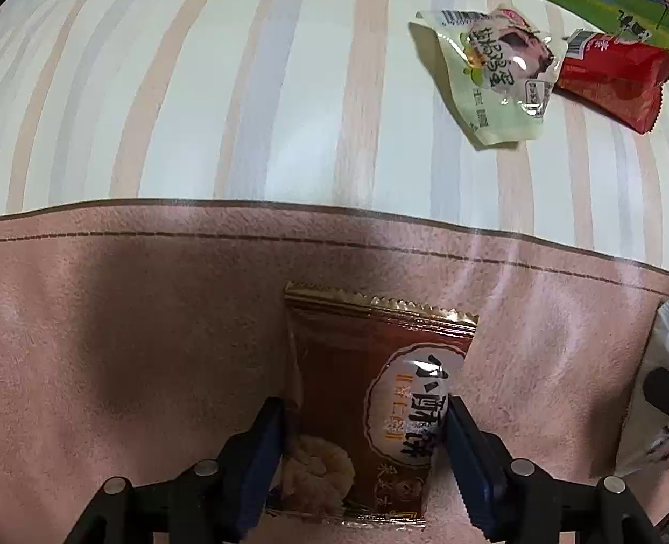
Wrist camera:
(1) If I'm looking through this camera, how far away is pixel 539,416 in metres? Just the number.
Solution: 0.143
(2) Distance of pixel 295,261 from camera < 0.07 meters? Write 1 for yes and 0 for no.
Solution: 0
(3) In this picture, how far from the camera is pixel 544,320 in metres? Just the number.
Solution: 0.143
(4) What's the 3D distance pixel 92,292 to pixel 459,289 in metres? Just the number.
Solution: 0.184
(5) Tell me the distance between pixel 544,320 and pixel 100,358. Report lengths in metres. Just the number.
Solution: 0.232
